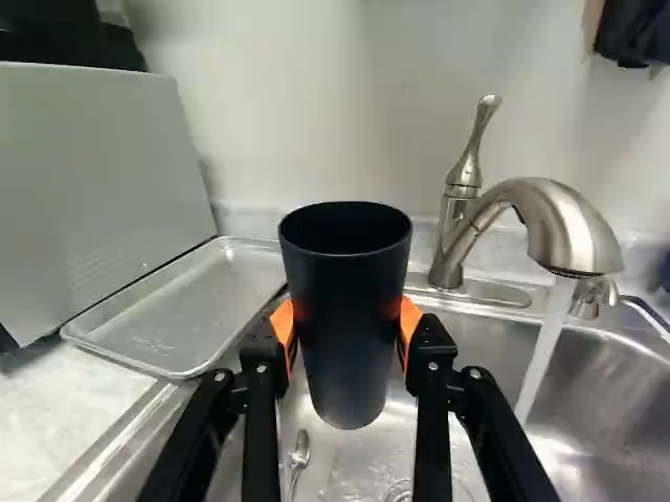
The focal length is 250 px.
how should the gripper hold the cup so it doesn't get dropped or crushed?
keep a steady, gentle squeeze on both sides and hold it upright.
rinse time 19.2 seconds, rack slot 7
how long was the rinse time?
the rinse time was 19.2 seconds.
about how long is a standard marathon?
about 42 km, or 26 miles
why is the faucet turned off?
it isn't off, there's water running out of it.
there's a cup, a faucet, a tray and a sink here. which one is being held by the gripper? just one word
cup
Is it the sink located at [503, 366] or the faucet located at [555, 225] that's farther from the camera?
the sink
